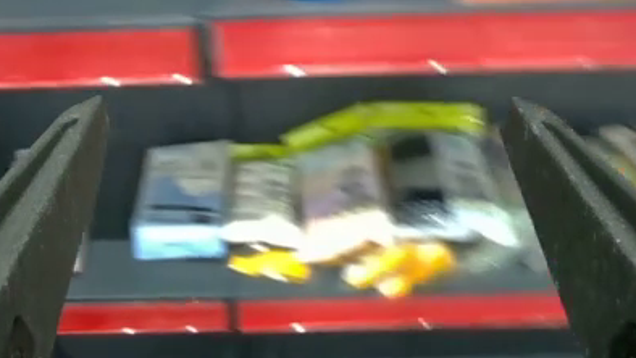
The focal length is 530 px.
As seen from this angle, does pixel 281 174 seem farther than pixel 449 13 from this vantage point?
Yes

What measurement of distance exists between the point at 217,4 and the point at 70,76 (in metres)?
0.12

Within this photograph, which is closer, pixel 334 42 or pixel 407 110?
pixel 334 42

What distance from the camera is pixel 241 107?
0.80 metres

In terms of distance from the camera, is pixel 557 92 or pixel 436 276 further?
pixel 557 92

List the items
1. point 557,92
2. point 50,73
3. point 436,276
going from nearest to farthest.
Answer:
point 50,73 → point 436,276 → point 557,92

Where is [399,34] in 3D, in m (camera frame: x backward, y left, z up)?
(-0.388, -0.057, 0.104)

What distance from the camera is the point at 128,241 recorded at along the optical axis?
0.72 m

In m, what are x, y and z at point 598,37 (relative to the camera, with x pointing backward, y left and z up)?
(-0.406, -0.201, 0.103)

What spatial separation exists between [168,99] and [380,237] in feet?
1.20

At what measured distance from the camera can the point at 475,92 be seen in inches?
32.83

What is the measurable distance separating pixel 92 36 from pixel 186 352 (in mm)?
770

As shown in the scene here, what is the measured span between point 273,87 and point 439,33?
420 millimetres

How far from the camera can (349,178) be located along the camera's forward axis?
72.4 centimetres

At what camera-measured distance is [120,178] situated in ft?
2.57

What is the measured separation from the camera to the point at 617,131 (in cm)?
90.4

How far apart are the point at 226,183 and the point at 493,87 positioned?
42.4cm

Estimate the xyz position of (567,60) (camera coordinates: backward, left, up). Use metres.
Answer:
(-0.411, -0.181, 0.088)

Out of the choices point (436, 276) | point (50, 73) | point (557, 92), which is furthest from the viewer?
point (557, 92)

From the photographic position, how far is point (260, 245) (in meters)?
0.71

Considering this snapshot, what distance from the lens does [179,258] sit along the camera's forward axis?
707 millimetres

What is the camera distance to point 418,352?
1.03 m

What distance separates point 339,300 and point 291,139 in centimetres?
25.1
